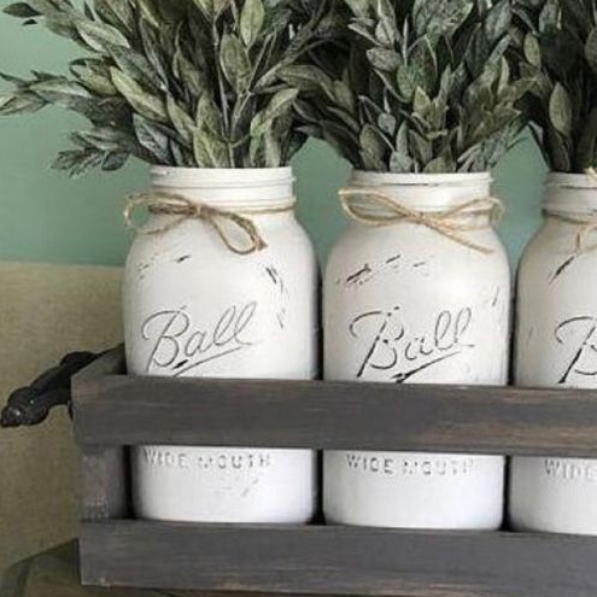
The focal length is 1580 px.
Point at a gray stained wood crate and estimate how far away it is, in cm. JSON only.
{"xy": [439, 432], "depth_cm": 75.3}
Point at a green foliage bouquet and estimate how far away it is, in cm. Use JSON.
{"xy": [419, 33], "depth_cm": 74.5}
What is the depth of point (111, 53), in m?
0.759
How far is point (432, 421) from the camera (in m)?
0.752
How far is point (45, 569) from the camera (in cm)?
80.7
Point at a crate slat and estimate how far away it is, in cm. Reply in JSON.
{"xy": [416, 419], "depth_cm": 75.3}
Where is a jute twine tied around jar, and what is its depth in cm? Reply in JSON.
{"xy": [200, 214], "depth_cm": 76.0}
